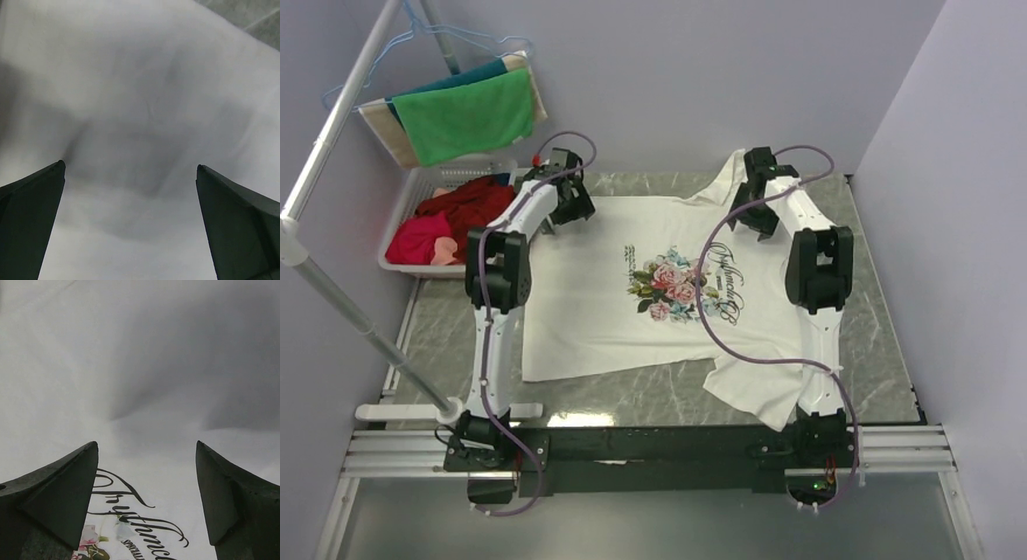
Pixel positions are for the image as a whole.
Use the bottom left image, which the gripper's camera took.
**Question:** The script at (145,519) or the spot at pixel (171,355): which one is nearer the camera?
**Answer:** Looks like the spot at pixel (171,355).

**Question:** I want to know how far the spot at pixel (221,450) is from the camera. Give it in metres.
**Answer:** Approximately 0.170 metres.

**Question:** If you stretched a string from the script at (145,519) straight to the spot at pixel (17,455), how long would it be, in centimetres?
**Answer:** About 12.8 centimetres apart.

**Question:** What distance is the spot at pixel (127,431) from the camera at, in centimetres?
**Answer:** About 17.3 centimetres.

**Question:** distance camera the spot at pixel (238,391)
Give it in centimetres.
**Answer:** About 14.6 centimetres.

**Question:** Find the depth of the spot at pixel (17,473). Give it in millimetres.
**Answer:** 210 millimetres or so.

